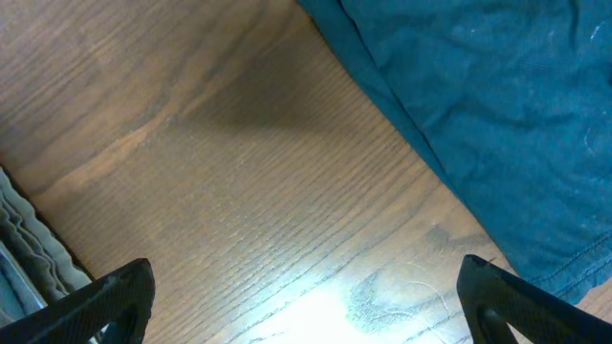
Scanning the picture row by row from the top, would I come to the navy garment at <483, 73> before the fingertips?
Yes

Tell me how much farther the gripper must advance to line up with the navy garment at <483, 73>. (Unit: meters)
0.168 m

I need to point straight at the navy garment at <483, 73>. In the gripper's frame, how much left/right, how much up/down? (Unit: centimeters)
Right: 13.3 cm, up: 4.2 cm

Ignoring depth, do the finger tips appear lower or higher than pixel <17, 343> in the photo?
Higher

